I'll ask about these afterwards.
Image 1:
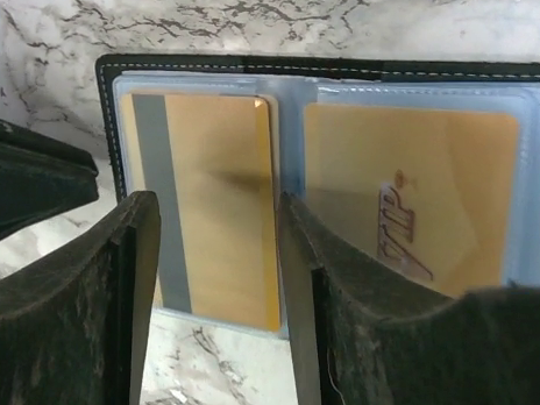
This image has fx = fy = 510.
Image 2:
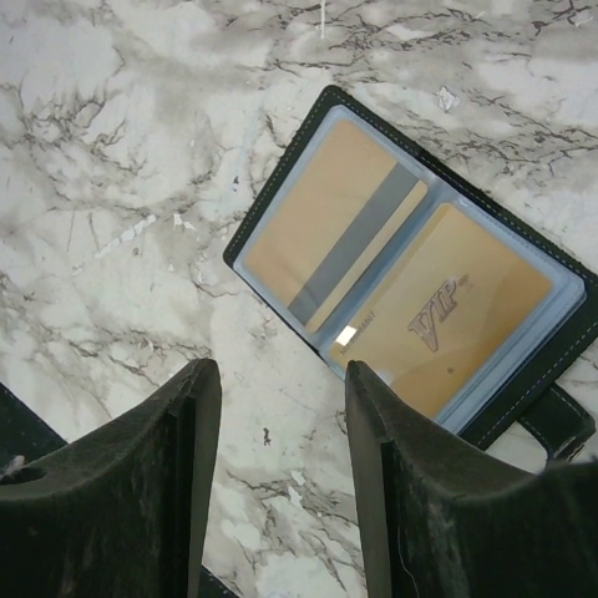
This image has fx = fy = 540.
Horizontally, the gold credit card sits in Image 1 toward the right.
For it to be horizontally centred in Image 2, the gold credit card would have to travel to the left.
